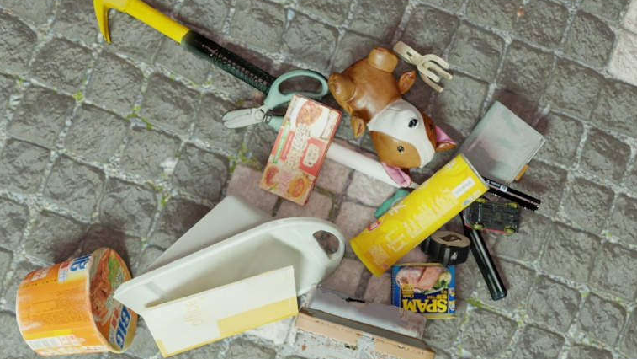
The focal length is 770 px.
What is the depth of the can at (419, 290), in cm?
117.6
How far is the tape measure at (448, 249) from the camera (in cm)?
117.4
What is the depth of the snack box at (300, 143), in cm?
115.9
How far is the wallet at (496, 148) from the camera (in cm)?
120.2
